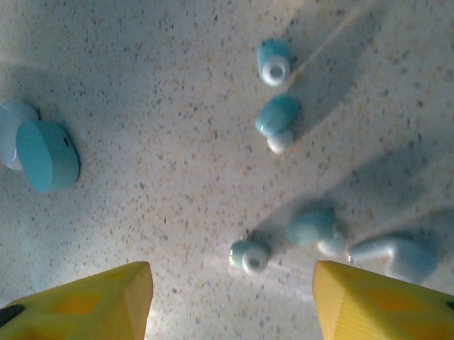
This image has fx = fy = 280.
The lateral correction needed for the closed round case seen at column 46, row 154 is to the left.
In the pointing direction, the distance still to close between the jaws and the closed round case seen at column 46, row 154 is 11.8cm.
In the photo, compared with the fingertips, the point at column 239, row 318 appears lower.
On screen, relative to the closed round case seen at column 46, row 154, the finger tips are lower.
